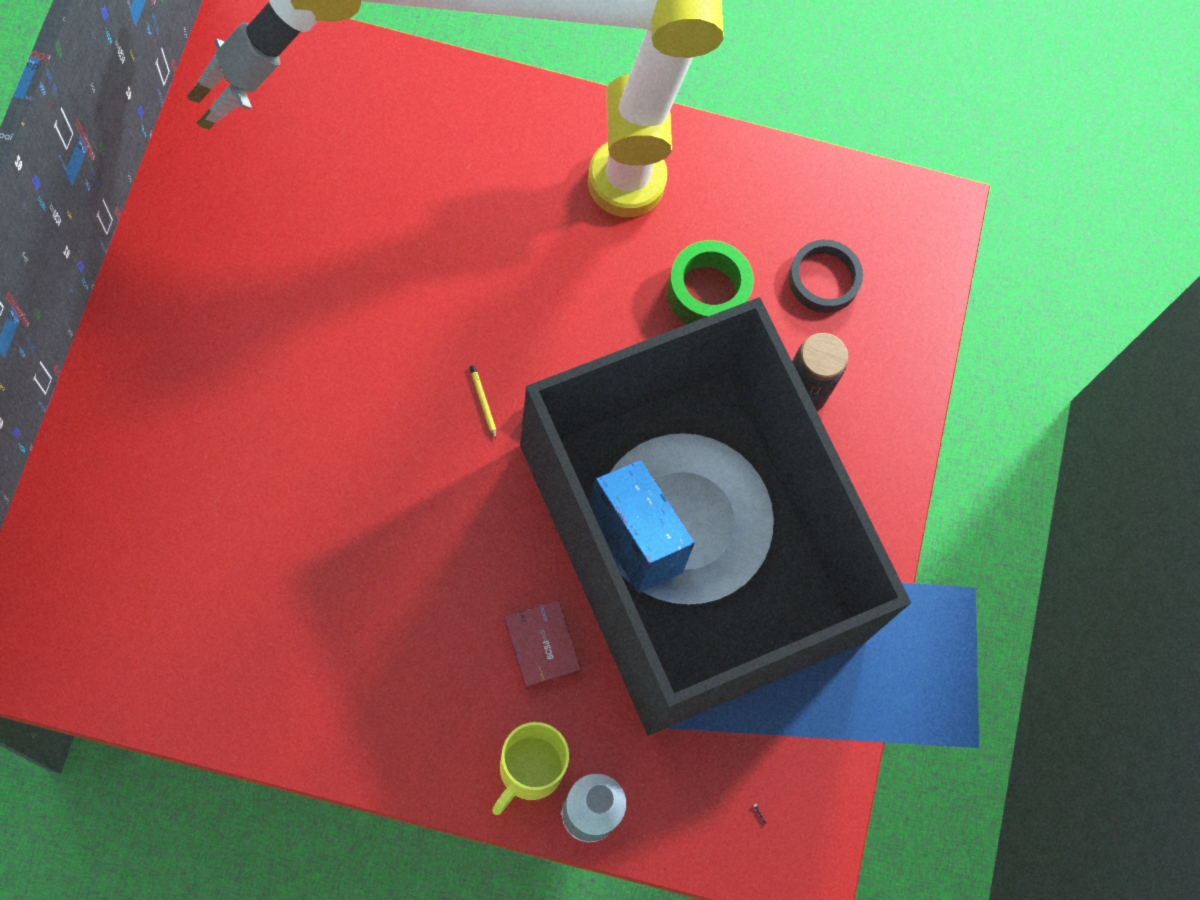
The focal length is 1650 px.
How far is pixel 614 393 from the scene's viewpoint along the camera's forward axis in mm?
2025

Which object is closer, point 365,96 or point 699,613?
point 699,613

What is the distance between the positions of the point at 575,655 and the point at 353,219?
25.73 inches

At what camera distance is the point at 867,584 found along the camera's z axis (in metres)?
1.935

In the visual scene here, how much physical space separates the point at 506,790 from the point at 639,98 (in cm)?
82.6

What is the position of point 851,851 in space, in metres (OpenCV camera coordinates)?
(0.301, 0.481, 1.977)

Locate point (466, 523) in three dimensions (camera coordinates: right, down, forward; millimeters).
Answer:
(-167, 92, 2065)

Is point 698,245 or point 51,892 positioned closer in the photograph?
point 698,245

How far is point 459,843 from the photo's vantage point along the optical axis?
257.5cm

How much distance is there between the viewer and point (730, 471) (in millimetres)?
2098

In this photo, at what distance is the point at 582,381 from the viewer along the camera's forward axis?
1.928 metres

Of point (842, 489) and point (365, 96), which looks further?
point (365, 96)

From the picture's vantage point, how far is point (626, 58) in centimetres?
303.3

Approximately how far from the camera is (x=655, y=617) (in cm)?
204.3

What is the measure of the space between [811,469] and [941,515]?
89.9 cm

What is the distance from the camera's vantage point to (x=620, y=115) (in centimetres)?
203.3

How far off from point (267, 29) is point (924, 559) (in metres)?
1.433
